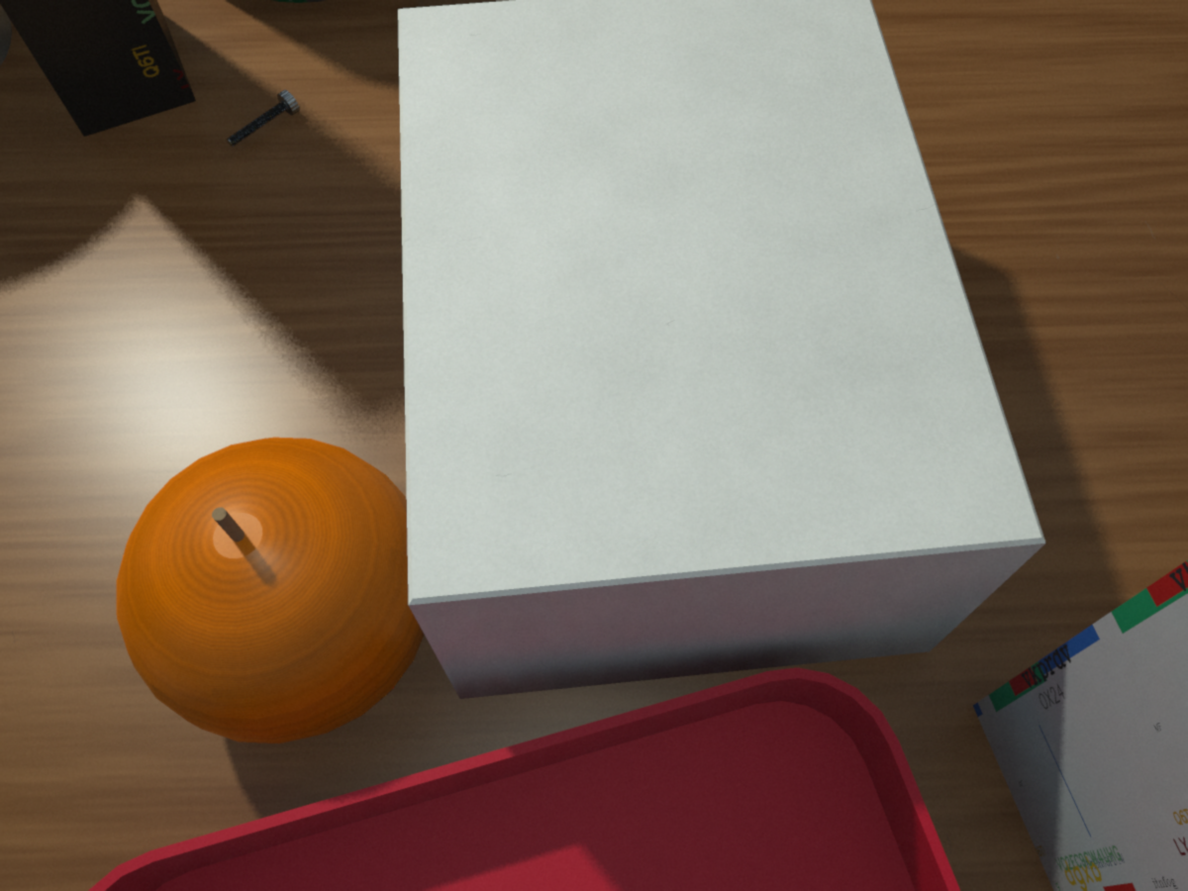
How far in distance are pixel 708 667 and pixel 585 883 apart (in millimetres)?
52

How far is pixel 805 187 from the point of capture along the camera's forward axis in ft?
0.675

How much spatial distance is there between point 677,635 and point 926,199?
0.100 m

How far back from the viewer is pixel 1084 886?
19.6 centimetres

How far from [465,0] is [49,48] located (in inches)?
4.72

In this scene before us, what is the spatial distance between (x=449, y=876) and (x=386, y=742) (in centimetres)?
3.2

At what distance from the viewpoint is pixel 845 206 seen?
0.203 metres

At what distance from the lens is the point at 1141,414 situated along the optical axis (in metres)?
0.261

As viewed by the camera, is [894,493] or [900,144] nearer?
[894,493]

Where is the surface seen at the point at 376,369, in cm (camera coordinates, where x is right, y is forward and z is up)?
(-5.8, 26.8, 2.0)

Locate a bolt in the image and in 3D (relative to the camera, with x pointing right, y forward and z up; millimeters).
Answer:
(262,120), at (-99, 302, 97)

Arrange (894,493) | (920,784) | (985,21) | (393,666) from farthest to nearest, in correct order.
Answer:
1. (985,21)
2. (920,784)
3. (393,666)
4. (894,493)

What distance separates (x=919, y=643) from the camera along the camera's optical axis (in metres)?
0.224

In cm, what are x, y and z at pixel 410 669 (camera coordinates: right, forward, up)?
(-4.2, 23.2, -5.1)

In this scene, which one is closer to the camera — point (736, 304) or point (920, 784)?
point (736, 304)

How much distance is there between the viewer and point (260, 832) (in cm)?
19.6

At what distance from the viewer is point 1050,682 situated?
19.0 centimetres

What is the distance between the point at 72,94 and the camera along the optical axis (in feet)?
0.958
